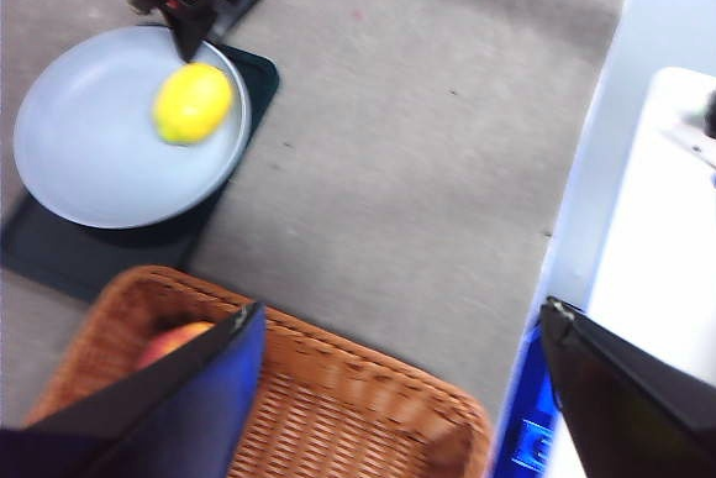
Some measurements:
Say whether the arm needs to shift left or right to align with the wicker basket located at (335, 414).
Left, that's it.

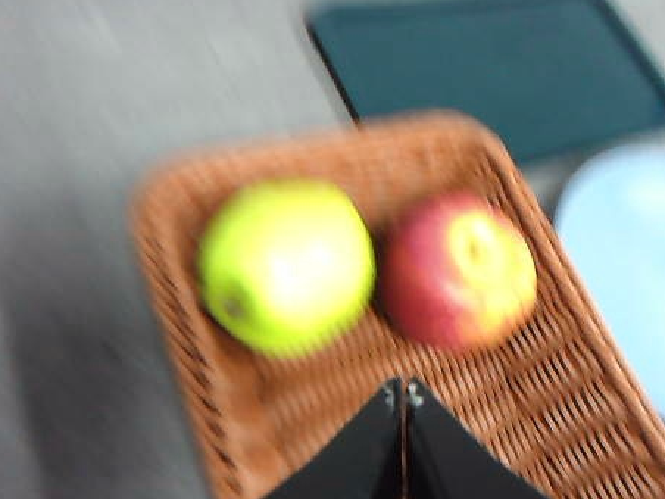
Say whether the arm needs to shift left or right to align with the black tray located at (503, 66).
Right, that's it.

